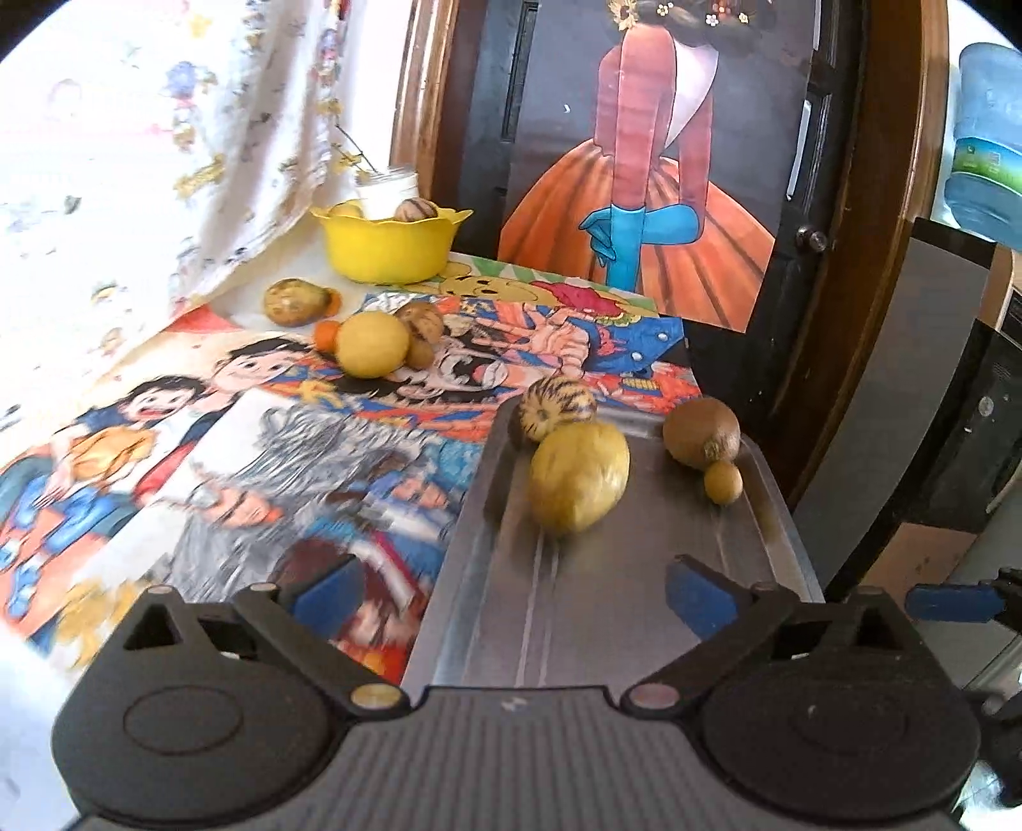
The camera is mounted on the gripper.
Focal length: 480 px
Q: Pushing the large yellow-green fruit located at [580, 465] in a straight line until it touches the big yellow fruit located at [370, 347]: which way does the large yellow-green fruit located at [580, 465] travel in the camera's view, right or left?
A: Left.
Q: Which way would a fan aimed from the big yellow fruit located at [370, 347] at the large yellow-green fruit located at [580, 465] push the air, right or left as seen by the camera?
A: Right.
